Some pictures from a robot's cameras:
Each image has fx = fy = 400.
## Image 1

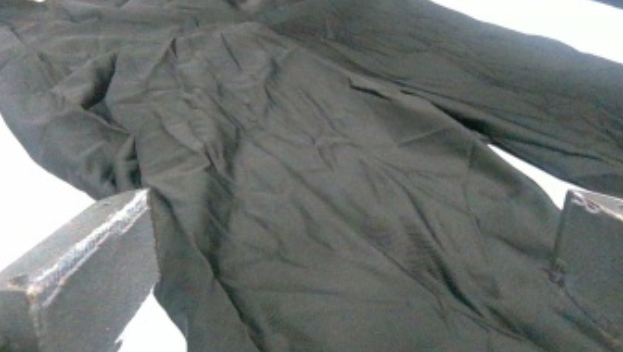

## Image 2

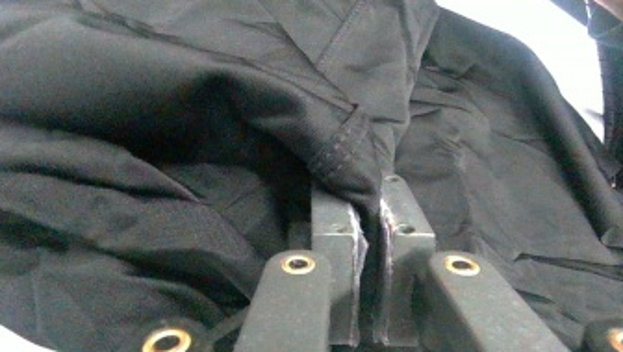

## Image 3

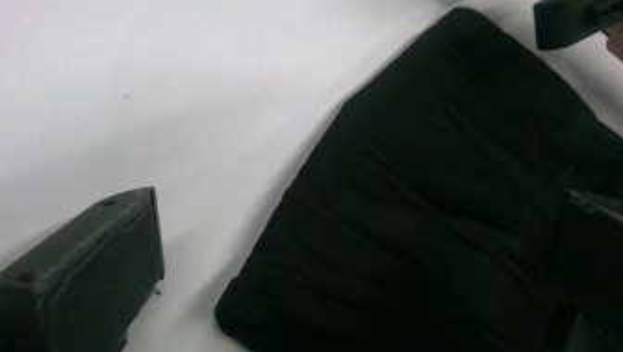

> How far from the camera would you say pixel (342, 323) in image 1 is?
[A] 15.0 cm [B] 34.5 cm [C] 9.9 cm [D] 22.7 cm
A
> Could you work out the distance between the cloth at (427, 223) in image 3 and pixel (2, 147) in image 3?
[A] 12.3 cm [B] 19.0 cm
A
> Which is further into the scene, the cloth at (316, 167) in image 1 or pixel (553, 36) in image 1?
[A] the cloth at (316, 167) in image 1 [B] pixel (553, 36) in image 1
B
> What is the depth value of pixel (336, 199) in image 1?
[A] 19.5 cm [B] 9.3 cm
A
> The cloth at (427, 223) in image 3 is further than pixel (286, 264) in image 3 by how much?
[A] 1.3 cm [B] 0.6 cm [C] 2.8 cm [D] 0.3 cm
C
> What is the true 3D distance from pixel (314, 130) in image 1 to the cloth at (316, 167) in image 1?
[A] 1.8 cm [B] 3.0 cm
B
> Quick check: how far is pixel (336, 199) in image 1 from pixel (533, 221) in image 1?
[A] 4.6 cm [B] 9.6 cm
B
